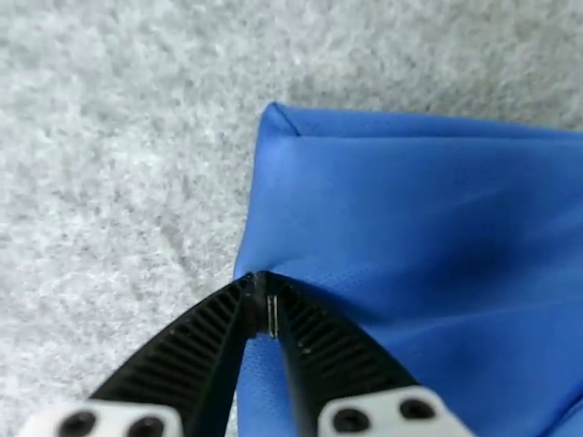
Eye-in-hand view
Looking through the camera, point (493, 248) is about 115 millimetres away.
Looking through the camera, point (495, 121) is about 102 millimetres away.
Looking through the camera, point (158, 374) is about 85 millimetres away.
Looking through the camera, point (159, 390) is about 81 millimetres away.
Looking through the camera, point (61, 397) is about 147 millimetres away.
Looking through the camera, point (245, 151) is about 108 millimetres away.
